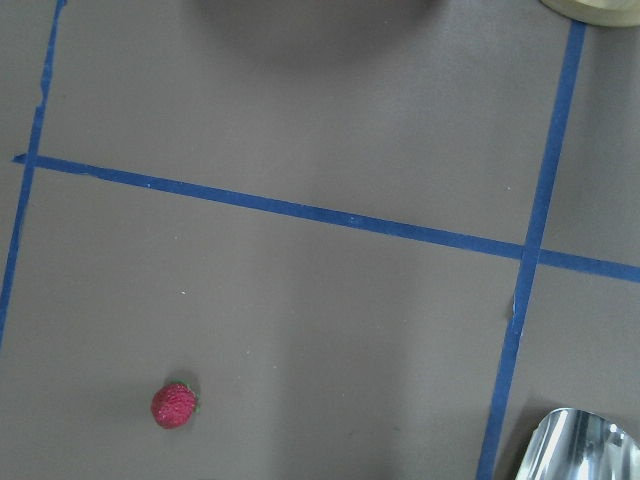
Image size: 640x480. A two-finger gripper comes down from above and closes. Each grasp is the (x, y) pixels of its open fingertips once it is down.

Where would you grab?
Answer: [[161, 372], [197, 431]]

